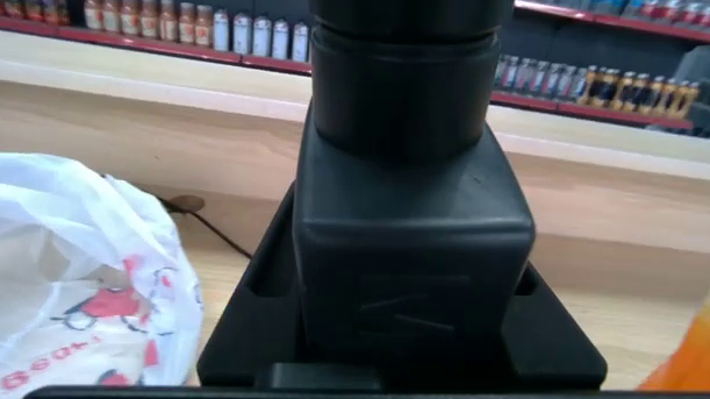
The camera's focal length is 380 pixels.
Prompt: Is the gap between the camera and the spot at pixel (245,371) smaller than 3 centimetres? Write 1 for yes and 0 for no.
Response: 0

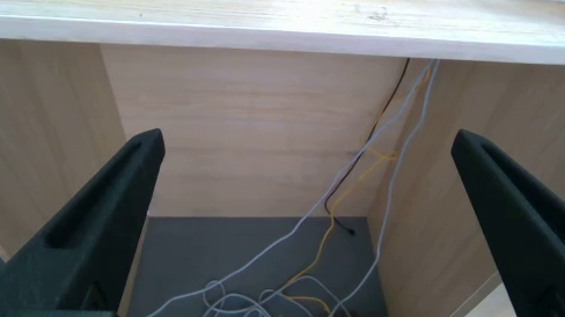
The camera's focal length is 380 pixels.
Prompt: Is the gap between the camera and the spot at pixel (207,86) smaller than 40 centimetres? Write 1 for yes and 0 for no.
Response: 0

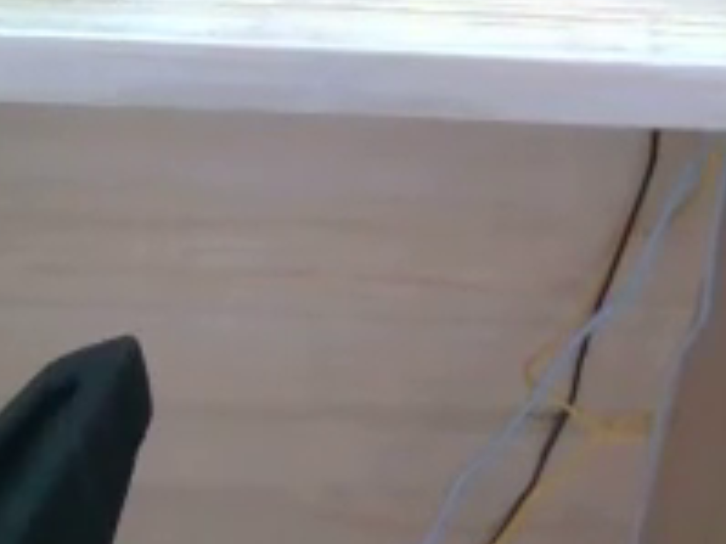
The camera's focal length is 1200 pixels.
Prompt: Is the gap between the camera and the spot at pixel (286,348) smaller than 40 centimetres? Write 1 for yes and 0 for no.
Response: 0

